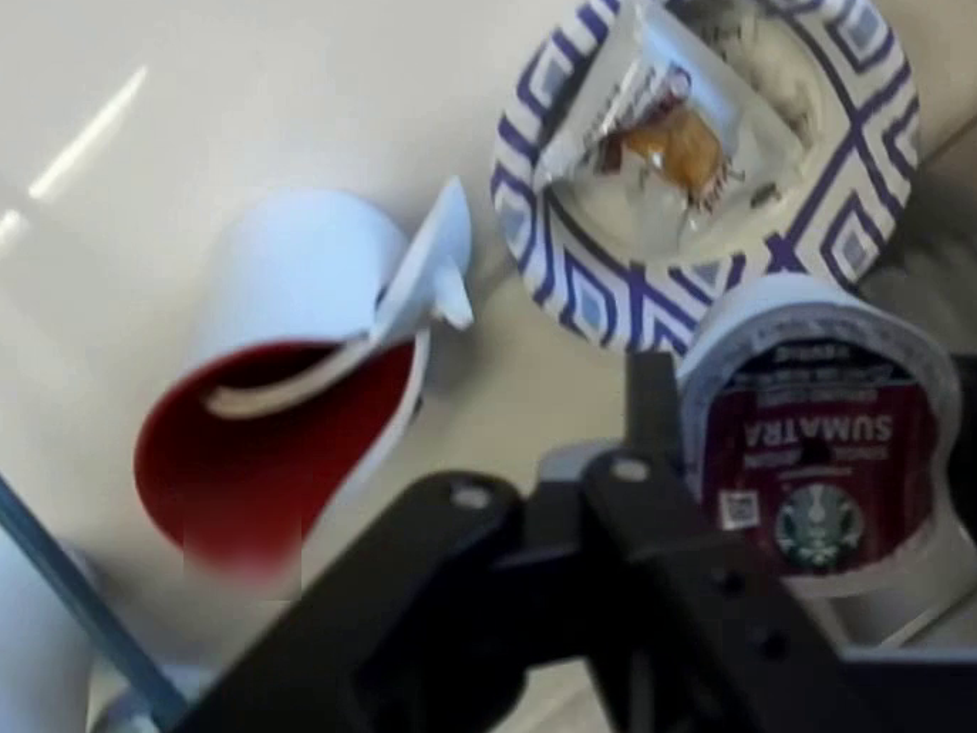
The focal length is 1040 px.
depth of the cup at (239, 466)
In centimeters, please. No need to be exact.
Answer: I'd say 34 centimeters.
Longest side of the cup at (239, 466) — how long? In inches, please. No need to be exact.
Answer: Probably 5 inches.
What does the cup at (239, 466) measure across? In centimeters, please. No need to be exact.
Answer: 7 centimeters or so.
